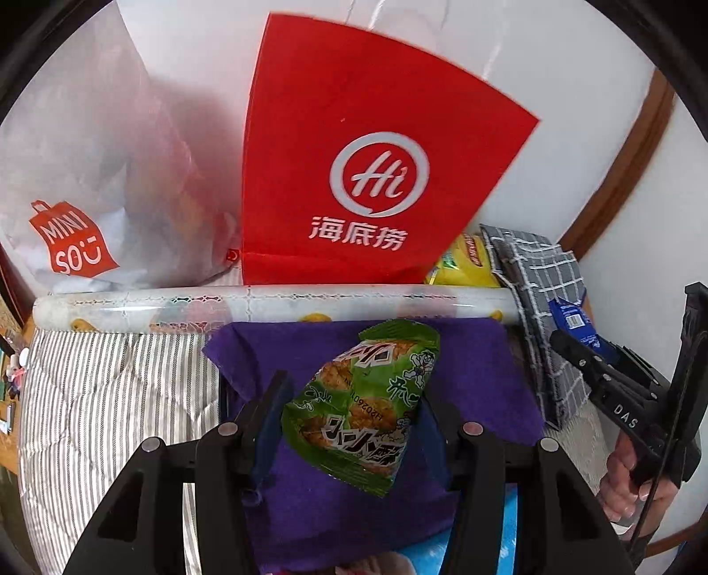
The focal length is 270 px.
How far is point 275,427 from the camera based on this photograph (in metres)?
0.089

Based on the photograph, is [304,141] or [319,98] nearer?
[319,98]

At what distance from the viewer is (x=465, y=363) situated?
0.989ft

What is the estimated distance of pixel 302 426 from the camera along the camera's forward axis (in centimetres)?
10.6

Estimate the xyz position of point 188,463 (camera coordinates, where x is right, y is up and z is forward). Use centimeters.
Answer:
(-4.8, -4.6, 6.1)

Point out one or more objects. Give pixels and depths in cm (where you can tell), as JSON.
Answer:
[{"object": "red paper bag", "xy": [354, 155], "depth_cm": 18.8}, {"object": "blue packet", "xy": [571, 318], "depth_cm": 17.2}, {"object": "purple cloth", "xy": [354, 507], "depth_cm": 18.6}, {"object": "patterned roll", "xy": [265, 305], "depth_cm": 23.1}, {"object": "green snack packet", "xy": [363, 398], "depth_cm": 9.9}, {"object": "white Miniso bag", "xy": [89, 176]}]

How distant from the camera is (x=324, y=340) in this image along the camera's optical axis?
25.6 cm

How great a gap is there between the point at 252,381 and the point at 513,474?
0.207m

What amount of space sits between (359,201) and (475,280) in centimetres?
23.3

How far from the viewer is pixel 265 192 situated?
0.665 feet

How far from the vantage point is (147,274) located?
19.5 centimetres

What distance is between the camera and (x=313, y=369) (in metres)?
0.250

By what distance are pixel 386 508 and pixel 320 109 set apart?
32.1cm

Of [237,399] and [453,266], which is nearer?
[237,399]

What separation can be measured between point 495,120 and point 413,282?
217 mm

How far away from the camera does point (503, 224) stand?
0.444 meters

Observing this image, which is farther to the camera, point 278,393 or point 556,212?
point 556,212

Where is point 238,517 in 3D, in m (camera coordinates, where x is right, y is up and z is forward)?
(-0.025, -0.048, 0.044)
